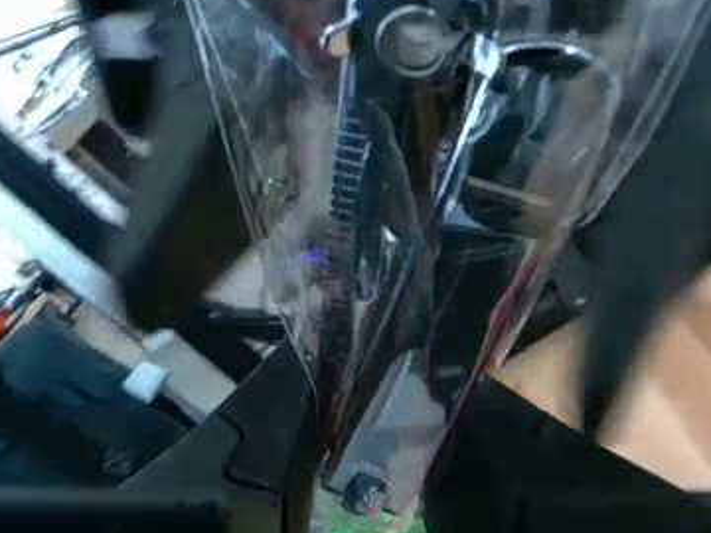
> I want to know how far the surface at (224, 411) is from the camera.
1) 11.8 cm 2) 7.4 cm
2
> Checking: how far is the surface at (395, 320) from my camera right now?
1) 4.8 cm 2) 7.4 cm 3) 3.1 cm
2
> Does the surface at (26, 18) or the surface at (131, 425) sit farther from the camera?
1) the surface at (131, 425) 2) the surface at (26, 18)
2
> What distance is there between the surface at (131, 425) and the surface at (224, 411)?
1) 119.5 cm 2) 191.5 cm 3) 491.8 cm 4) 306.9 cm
2
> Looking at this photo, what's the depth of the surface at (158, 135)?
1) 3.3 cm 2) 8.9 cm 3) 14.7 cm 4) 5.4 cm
2
